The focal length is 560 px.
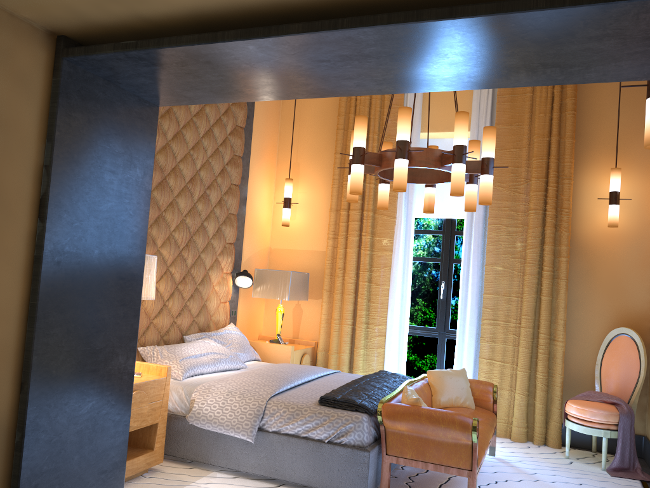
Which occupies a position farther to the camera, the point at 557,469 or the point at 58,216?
the point at 557,469

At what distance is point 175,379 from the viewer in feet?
13.7

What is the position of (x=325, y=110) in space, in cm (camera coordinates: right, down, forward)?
(0, -165, 640)

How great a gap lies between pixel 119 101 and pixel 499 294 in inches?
161

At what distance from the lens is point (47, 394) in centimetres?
217

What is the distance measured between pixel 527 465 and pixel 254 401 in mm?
2326

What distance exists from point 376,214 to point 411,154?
220 centimetres

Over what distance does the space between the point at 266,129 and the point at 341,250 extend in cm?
162

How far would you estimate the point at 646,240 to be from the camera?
5134 millimetres

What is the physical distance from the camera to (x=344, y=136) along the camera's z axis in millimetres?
6124

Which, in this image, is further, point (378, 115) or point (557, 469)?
point (378, 115)

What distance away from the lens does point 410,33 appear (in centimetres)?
171

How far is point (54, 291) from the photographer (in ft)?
7.13

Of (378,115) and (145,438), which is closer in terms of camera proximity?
(145,438)

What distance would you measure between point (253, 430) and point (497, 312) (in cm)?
285

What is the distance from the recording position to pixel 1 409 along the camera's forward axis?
203 centimetres

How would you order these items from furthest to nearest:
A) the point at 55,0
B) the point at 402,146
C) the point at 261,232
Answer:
the point at 261,232
the point at 402,146
the point at 55,0

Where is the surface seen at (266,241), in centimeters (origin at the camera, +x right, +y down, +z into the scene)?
(-67, -17, 646)

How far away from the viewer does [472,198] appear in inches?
164

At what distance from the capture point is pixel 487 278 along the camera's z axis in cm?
548

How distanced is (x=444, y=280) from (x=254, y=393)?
9.37ft

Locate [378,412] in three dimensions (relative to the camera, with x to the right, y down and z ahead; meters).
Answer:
(0.34, 0.98, 3.54)

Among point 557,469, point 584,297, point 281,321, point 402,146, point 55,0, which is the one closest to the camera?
point 55,0
